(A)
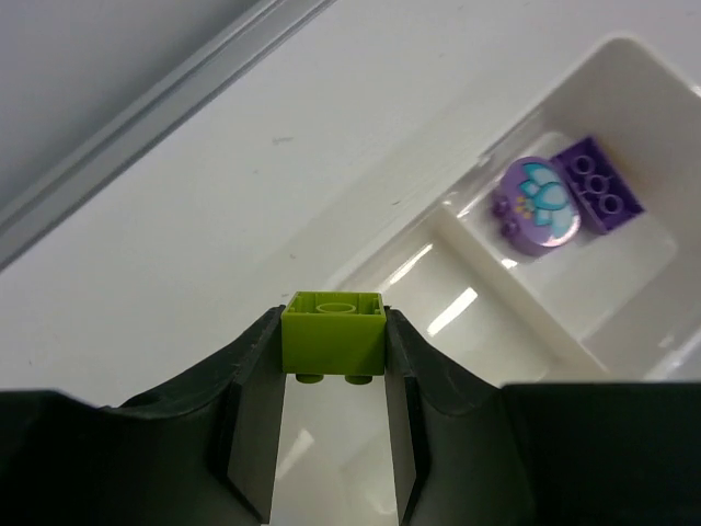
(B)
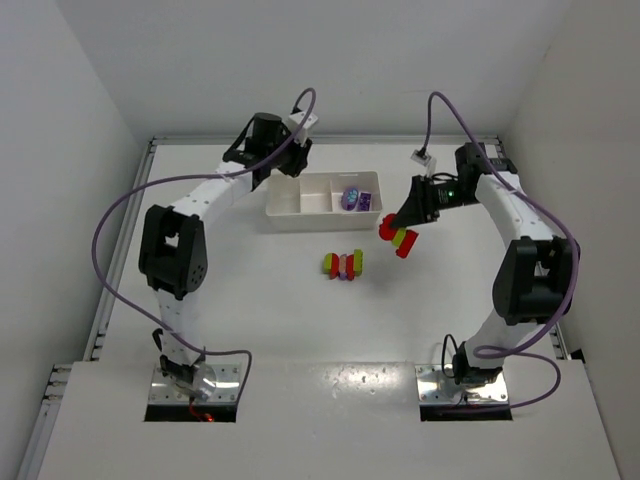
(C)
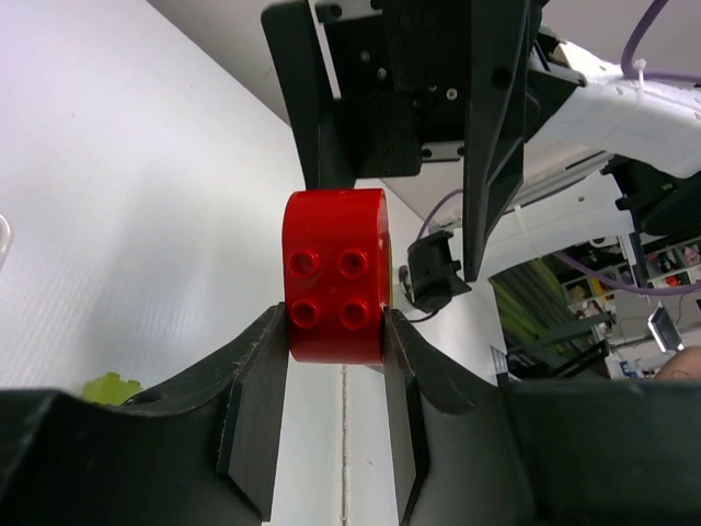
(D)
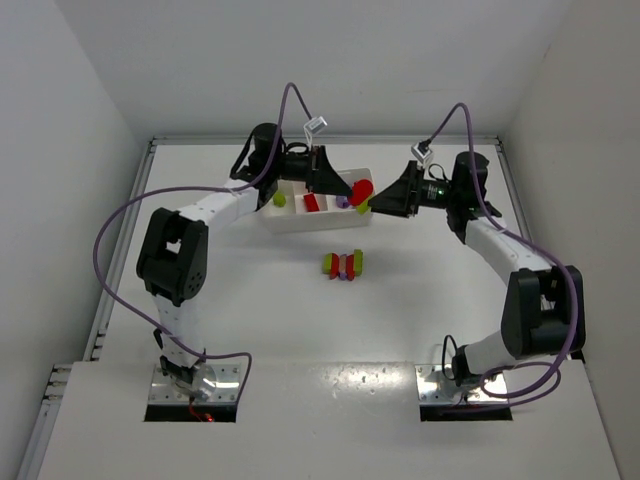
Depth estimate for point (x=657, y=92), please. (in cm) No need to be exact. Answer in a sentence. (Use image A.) The depth is 23 centimetres.
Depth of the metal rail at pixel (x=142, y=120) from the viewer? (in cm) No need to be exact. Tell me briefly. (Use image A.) Maybe 35 centimetres.
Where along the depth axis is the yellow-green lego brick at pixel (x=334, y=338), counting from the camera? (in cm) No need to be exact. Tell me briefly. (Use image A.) 13 centimetres.
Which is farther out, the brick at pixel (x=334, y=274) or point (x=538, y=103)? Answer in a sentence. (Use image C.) Point (x=538, y=103) lies farther out.
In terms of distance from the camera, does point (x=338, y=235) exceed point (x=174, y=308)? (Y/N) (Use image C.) N
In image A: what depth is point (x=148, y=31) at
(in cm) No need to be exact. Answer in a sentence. It's roughly 32 centimetres from the lens.
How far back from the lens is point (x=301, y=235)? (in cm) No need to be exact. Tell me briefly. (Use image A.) Maybe 32 centimetres.
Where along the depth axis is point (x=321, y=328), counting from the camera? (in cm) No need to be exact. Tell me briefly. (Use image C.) Around 14 centimetres.
